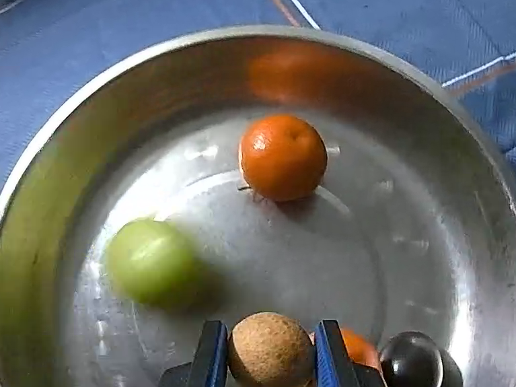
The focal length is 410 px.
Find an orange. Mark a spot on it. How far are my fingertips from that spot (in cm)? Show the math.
Where the fingertips would meet: pixel (269, 341), depth ≈ 12.9 cm
Orange: pixel (283, 157), depth ≈ 15.8 cm
Ahead = object depth - fingertip depth = 15.8 - 12.9 = 2.9 cm
Right of the fingertips ≈ 0.6 cm
Down from the fingertips ≈ -6.4 cm
Straight-line distance = √(ahead² + right² + down²) = √(2.9² + 0.6² + (-6.4)²) = 7.1 cm
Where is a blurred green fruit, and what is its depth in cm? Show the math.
Location: (154, 263)
Edges: (146, 304), (162, 222)
Size in pixels = √((162 - 146)² + (304 - 222)²) = 84 px
True size ≈ 3.2 cm
Distance from the camera = focal length · true size / size in pixels = 410 · 3.2 / 84 = 15.6 cm
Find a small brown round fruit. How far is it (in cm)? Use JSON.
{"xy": [270, 354], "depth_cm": 11.2}
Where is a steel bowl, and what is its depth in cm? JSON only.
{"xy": [504, 236], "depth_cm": 14.7}
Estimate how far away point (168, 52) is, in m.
0.17
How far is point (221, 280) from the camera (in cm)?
17.7
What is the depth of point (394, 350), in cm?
14.8
